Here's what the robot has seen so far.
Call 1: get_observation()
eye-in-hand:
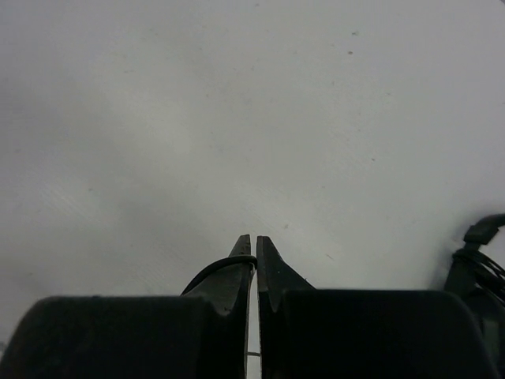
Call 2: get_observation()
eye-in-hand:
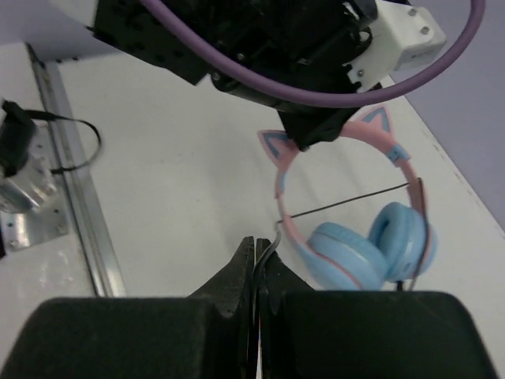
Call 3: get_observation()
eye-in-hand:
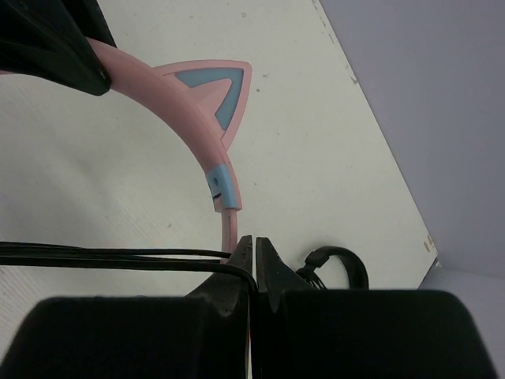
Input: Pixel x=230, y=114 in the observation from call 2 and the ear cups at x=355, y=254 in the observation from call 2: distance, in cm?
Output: 39.0 cm
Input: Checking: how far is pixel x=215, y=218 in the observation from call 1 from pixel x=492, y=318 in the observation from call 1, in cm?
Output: 30.3 cm
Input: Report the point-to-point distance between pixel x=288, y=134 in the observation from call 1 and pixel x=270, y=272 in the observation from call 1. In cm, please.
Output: 29.0 cm
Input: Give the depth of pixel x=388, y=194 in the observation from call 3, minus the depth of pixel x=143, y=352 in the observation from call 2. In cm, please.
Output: 58.1 cm
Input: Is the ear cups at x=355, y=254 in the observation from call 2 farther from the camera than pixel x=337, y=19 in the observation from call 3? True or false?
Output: False
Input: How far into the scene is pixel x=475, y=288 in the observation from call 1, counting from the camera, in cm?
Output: 33.2 cm
